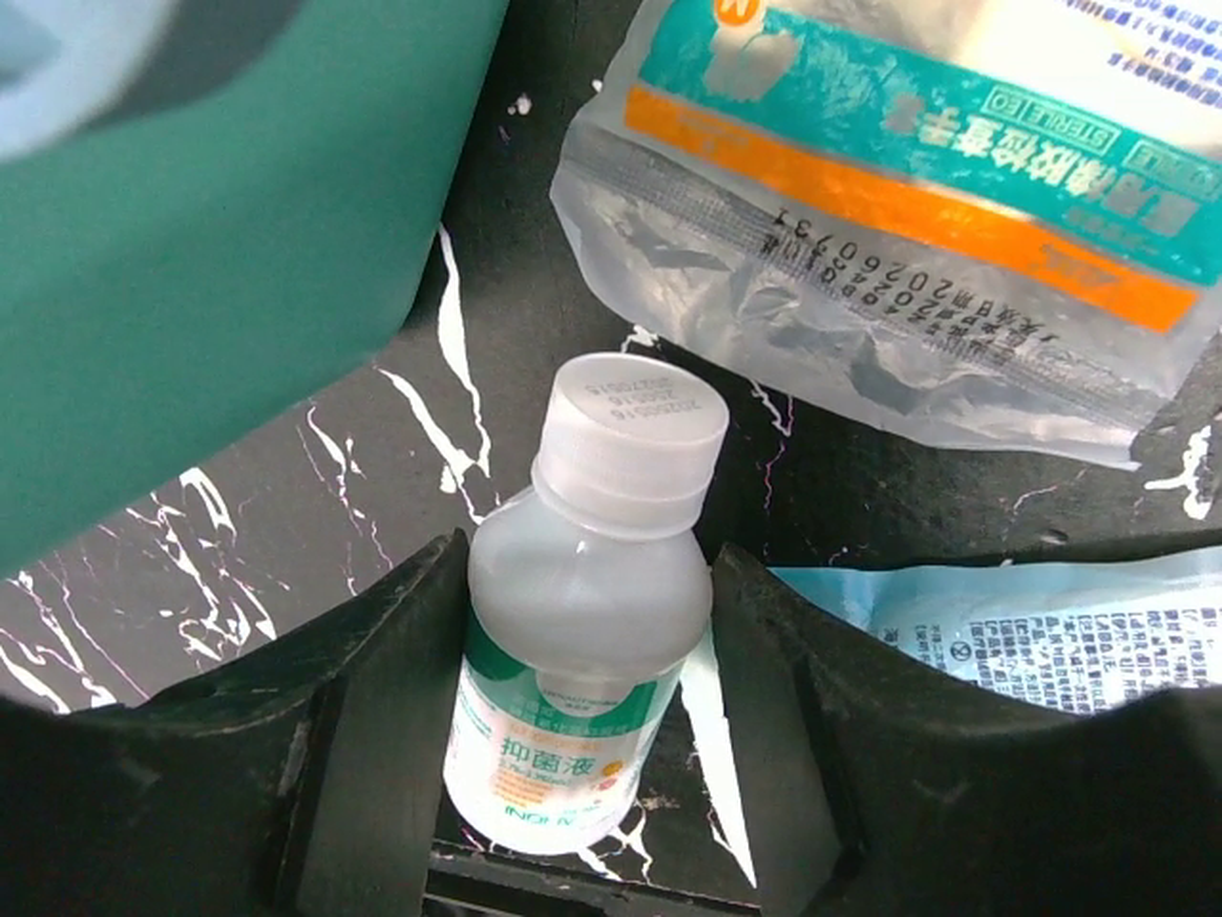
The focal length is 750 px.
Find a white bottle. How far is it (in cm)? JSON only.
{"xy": [592, 591], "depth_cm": 12.1}
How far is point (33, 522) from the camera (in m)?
0.084
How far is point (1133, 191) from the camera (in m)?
0.092
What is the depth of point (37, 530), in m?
0.086
